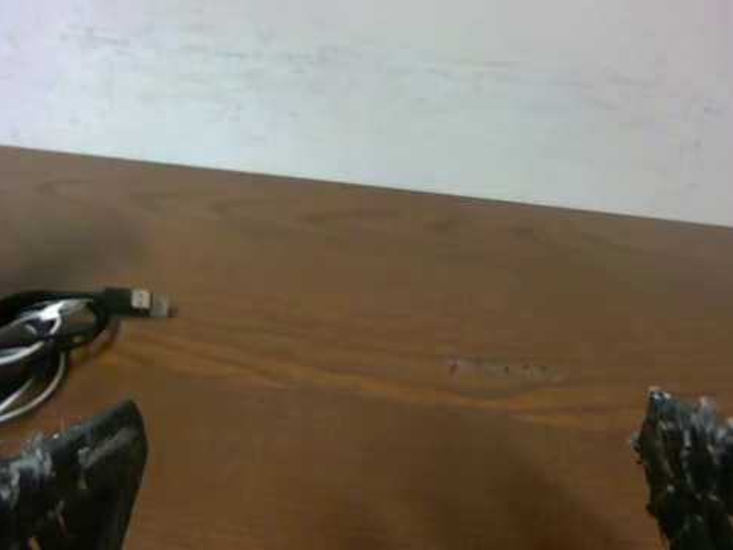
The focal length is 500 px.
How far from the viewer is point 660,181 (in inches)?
21.78

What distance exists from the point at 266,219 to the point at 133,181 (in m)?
0.184

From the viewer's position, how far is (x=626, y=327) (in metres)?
0.398

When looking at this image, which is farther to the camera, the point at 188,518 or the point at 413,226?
the point at 413,226

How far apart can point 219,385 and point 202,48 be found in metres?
0.396

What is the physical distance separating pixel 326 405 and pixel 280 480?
0.058 meters

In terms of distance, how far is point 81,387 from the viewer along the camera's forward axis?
31.9 cm

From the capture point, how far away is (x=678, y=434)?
0.267ft

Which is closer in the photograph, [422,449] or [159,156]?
[422,449]

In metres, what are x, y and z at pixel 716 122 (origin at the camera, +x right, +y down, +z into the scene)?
(0.378, -0.164, 0.516)

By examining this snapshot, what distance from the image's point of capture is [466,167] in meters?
0.568

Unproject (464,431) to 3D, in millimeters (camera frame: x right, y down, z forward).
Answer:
(61, 96, 303)

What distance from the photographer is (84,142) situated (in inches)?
24.61

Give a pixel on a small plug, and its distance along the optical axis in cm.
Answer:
(139, 300), 37.3 cm

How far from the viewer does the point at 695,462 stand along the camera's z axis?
7.7 centimetres

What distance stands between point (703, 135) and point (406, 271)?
0.370 metres

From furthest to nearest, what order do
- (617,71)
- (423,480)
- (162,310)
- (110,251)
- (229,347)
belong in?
(617,71) → (110,251) → (162,310) → (229,347) → (423,480)

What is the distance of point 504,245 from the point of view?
503 mm
